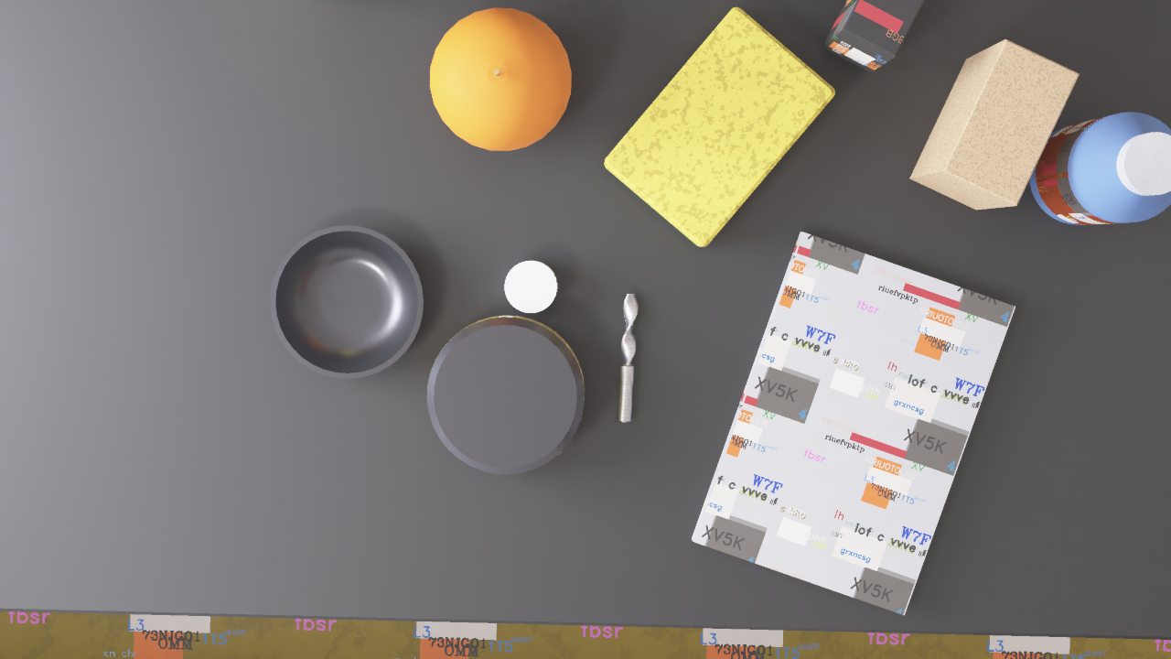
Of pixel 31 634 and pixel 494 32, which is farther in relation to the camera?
pixel 31 634

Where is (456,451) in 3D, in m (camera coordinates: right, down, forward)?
(-0.069, 0.066, 0.994)

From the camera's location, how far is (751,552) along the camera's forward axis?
1.019 metres

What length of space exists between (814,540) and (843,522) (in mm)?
19

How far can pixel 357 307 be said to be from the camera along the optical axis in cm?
102.1

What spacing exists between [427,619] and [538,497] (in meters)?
0.092

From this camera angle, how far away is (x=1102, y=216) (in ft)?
3.043

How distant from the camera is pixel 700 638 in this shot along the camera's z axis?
1.972 m

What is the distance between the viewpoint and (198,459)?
102.9 cm

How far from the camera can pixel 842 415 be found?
1015 mm

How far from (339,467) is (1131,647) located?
121.4 centimetres

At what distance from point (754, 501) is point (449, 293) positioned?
0.204 meters

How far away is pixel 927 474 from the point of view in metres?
1.017

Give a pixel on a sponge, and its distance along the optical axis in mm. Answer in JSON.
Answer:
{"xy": [719, 127], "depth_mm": 991}

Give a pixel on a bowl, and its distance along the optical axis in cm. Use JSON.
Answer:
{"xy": [347, 302], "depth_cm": 102.1}

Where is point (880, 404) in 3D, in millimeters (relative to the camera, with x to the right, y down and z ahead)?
(162, 41, 1015)

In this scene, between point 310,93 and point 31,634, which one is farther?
point 31,634

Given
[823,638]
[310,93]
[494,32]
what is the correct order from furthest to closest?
1. [823,638]
2. [310,93]
3. [494,32]

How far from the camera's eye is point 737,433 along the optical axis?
3.333 feet
